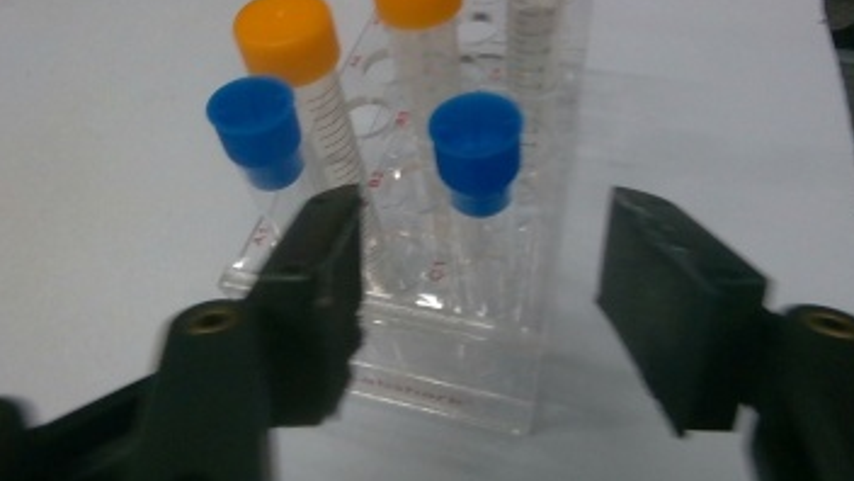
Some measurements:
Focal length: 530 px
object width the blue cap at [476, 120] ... 1.5 cm
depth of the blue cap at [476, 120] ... 9.3 cm
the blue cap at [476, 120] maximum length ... 2.4 cm
